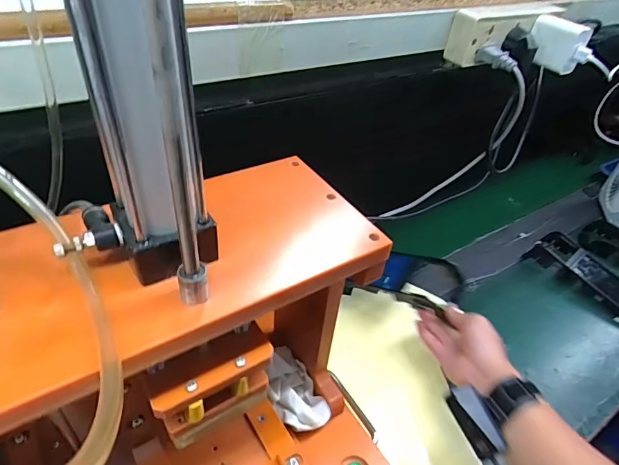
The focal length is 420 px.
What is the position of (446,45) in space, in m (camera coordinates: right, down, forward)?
(0.151, -0.206, 0.456)

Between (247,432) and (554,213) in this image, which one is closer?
(247,432)

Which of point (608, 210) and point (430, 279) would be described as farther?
point (608, 210)

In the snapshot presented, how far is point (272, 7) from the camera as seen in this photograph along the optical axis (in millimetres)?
331

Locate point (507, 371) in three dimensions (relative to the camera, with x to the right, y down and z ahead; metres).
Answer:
(0.224, 0.157, 0.469)

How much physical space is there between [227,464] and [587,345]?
60.6 cm

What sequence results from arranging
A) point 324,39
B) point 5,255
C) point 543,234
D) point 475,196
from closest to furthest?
point 5,255 < point 324,39 < point 543,234 < point 475,196

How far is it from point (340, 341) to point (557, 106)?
106.5 centimetres

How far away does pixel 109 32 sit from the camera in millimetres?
157

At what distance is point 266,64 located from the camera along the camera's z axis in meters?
0.351

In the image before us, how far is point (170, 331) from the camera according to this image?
0.209 meters

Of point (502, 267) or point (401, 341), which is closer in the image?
point (401, 341)

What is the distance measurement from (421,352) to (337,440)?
264mm

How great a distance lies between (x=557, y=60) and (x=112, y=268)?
50.4 cm

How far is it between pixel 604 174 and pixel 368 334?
838 millimetres

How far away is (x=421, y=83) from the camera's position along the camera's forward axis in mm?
1737

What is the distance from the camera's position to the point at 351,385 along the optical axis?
711 mm

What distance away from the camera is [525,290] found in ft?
2.395

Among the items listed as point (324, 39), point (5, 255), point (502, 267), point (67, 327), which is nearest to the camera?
point (67, 327)

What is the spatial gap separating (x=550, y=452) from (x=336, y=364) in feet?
1.237

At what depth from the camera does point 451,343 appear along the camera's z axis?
548 millimetres

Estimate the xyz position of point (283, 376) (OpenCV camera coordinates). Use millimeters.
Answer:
(-26, 145, 423)

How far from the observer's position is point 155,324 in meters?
0.210
